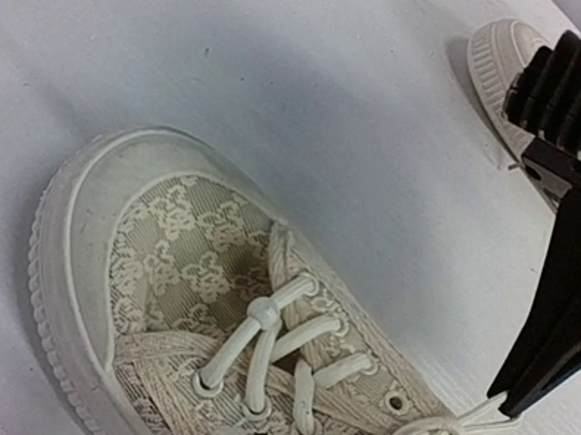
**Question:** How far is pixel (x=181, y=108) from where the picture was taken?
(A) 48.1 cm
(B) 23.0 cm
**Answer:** B

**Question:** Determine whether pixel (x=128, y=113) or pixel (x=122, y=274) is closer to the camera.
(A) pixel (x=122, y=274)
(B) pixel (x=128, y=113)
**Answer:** A

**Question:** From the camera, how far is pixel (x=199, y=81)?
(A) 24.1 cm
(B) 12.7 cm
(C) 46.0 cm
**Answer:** A

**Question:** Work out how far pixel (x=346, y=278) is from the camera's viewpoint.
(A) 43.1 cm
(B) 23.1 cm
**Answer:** B

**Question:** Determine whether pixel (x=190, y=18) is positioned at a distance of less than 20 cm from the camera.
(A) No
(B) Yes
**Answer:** A

